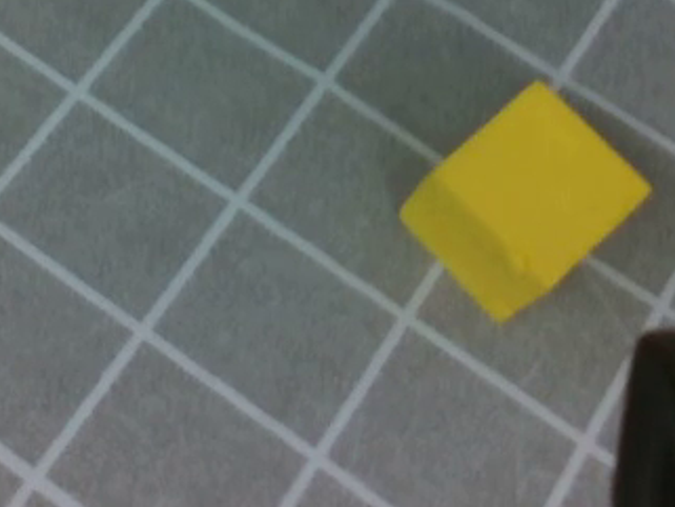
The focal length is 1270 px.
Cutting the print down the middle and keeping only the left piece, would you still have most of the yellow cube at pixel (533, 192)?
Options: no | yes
no
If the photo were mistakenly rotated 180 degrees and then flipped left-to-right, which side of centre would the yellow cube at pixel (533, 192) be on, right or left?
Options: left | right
right
